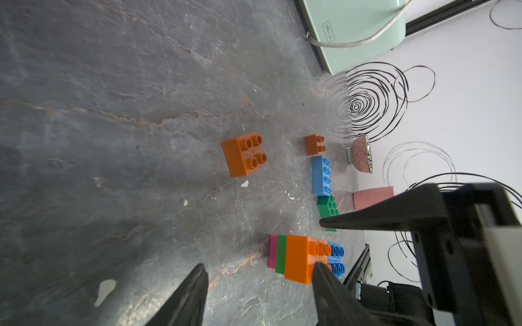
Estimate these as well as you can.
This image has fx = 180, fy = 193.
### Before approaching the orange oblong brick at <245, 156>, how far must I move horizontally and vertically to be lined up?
0.011 m to the left / 0.024 m up

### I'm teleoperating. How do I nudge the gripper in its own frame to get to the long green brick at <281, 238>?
0.021 m to the right / 0.045 m down / 0.060 m forward

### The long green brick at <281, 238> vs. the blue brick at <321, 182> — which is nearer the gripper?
The long green brick

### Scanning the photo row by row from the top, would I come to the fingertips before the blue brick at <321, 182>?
No

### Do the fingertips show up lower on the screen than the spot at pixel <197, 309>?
No

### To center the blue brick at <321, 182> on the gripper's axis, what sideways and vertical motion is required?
0.107 m to the right / 0.077 m down

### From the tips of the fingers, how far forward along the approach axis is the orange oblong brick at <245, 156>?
0.079 m

